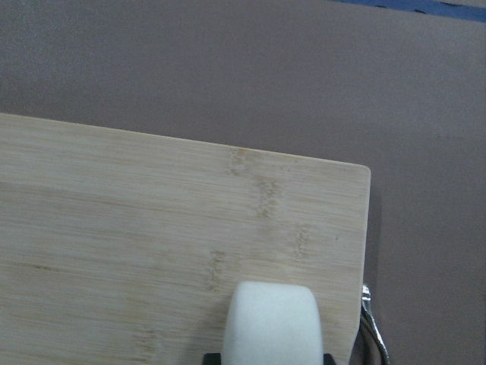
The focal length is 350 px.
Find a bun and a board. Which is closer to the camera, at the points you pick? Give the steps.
Bun: pixel (271, 322), depth: about 13.6 cm
Board: pixel (152, 228), depth: about 17.3 cm
Comparison: 13.6 < 17.3
Closer to the camera: bun
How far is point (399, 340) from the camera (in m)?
0.181
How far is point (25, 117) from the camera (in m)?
0.183
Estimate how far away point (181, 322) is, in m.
0.166
